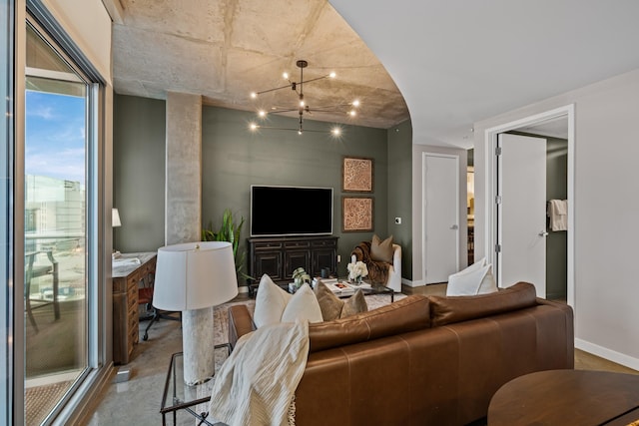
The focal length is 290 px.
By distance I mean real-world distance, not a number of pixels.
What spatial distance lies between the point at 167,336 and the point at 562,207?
5.09 metres

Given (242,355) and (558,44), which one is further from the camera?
(558,44)

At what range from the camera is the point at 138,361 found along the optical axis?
2.55m

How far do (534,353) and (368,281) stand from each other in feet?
9.39

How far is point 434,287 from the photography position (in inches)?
197

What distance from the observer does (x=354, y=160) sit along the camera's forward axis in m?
5.54

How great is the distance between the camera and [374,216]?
5723 mm

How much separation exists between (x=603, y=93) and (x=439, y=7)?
1.87m

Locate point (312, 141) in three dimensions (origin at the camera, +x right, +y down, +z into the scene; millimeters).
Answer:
(-135, -1299, 5258)

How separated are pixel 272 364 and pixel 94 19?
2609 millimetres

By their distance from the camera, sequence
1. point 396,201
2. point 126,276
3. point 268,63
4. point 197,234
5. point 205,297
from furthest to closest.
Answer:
point 396,201 → point 197,234 → point 268,63 → point 126,276 → point 205,297

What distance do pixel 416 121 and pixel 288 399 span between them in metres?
3.69

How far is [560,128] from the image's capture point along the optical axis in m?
3.70

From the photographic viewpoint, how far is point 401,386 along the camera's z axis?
133 cm

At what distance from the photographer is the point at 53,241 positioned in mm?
1744

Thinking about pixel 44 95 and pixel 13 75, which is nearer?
pixel 13 75

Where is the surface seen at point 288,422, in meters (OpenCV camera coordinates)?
(-0.12, 0.78, 1.09)

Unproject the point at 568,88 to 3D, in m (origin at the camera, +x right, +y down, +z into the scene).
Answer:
(2.30, -1.15, 2.68)

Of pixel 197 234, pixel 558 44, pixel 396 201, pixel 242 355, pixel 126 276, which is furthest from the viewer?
pixel 396 201

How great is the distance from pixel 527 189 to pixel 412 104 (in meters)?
1.80

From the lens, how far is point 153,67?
3320mm

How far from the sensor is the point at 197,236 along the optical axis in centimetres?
404

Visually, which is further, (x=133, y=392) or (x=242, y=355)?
(x=133, y=392)
